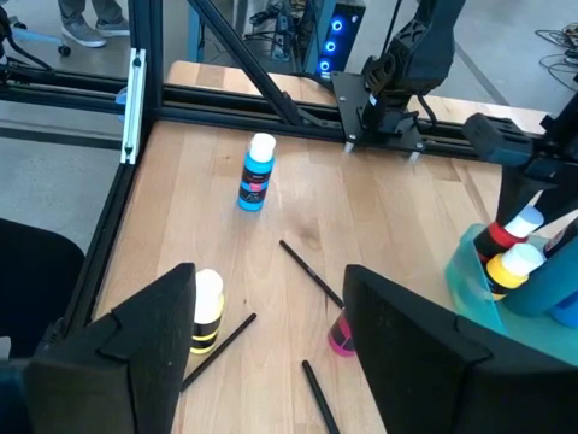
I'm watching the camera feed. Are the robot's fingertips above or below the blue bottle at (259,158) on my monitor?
The robot's fingertips appear below the blue bottle at (259,158) in the picture.
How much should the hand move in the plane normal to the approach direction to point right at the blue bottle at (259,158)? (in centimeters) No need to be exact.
Right by 1 centimeter / down by 4 centimeters.
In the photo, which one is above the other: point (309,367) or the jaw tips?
In the photo, the jaw tips are above point (309,367).
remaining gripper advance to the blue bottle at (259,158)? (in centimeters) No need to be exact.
Approx. 34 centimeters.
